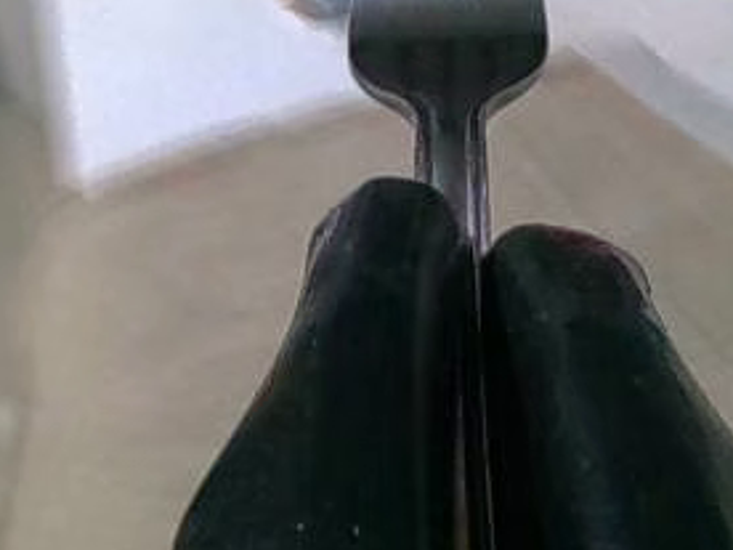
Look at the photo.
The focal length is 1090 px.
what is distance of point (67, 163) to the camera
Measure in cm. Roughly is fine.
35 cm, roughly.

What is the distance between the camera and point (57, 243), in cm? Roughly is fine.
The camera is 31 cm from point (57, 243).

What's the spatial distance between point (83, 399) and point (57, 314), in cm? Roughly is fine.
It's about 4 cm.

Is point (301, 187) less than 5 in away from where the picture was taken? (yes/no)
No.

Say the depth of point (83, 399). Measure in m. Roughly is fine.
Maybe 0.26 m.

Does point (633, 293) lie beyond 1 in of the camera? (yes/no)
Yes.

